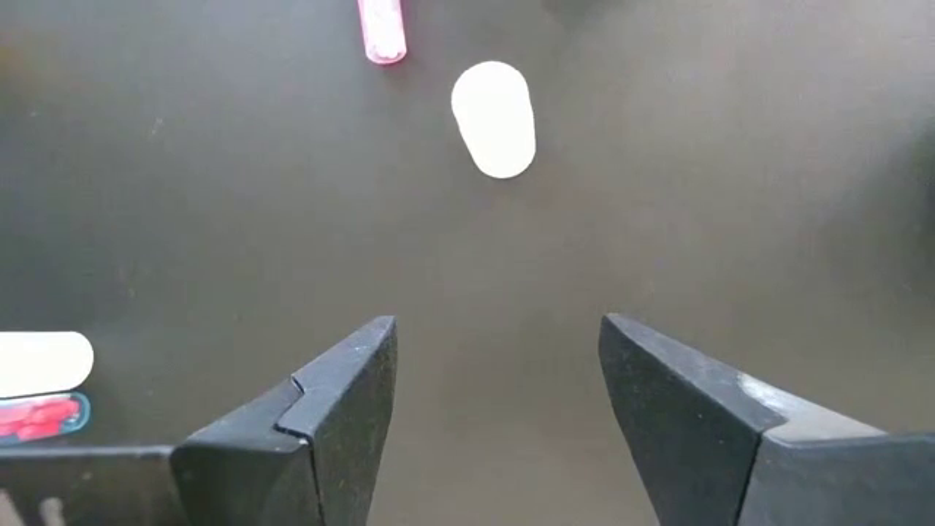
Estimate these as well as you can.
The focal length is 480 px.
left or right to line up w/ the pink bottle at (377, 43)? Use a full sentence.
With respect to the fingers, the pink bottle at (377, 43) is located on the left.
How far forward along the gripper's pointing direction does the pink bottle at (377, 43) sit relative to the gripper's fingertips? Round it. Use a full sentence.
Moving straight along its axis, the tool tip reaches the level of the pink bottle at (377, 43) after 0.19 m.
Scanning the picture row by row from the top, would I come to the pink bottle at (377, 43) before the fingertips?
Yes.
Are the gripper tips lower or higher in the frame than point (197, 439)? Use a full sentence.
In the frame, the gripper tips appear higher than point (197, 439).
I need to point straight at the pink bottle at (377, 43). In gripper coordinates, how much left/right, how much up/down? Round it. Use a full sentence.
Move the gripper 0.06 m to the left and 0.08 m up.
